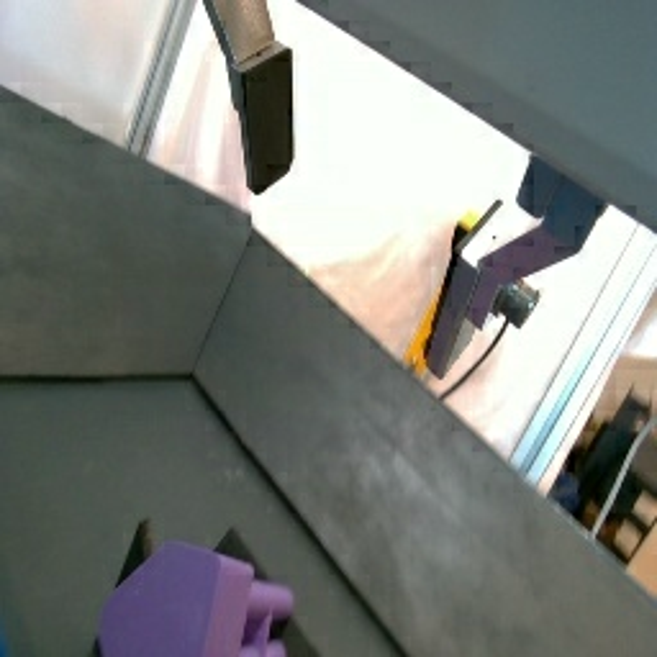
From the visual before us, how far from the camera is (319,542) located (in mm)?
424

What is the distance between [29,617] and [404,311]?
50.9cm

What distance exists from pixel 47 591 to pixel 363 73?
690 mm

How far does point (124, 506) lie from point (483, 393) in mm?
463

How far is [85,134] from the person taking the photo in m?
0.436

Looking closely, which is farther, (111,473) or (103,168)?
(103,168)

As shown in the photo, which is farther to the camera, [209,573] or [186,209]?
[186,209]

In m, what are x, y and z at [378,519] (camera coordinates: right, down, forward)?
(0.062, 0.153, 0.433)

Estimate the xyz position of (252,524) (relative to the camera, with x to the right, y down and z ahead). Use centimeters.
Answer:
(-6.8, 14.5, 40.0)

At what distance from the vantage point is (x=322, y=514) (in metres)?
0.436

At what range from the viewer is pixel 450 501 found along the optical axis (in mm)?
443

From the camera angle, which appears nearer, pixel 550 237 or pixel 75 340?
pixel 550 237

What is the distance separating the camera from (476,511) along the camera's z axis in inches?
17.23

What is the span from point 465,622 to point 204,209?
498mm

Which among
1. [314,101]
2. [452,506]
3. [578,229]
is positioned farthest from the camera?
[314,101]

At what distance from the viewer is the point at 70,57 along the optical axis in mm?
851

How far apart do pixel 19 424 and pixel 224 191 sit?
1.771ft

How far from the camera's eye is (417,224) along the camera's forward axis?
617mm

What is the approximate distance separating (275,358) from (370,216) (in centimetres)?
25.0

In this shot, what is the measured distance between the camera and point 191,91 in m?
0.874

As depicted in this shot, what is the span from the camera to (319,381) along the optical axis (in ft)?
1.708

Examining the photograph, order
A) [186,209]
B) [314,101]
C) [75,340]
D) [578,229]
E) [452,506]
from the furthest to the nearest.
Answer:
1. [314,101]
2. [186,209]
3. [452,506]
4. [75,340]
5. [578,229]

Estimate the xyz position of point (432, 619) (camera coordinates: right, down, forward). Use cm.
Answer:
(10.8, 21.0, 38.7)
